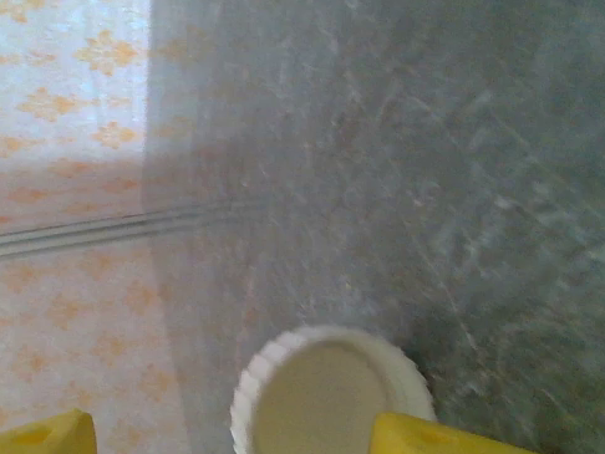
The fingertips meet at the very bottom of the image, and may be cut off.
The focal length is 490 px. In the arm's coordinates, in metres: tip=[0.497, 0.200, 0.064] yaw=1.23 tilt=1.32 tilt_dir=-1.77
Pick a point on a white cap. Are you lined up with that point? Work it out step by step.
White cap: pixel (310, 393)
Spot straight below the gripper: (386, 400)
Offset right in the picture ≈ -0.005 m
Offset up in the picture ≈ 0.000 m
Picture right, in the arm's axes = (cos(yaw), sin(yaw)) = (cos(1.23), sin(1.23)) = (0.334, 0.942)
Picture up, in the arm's axes = (-sin(yaw), cos(yaw)) = (-0.942, 0.334)
Move = offset right × picture right + offset up × picture up = -0.005 × (0.334, 0.942) + 0.000 × (-0.942, 0.334) = (-0.002, -0.005) m
Target = tip + move = (0.497, 0.200) + (-0.002, -0.005) = (0.495, 0.195) m
Length of the move = √((-0.002)² + (-0.005)²) = 0.005 m
Lined up (within 0.02 m)? 0.005 < 0.02, so yes
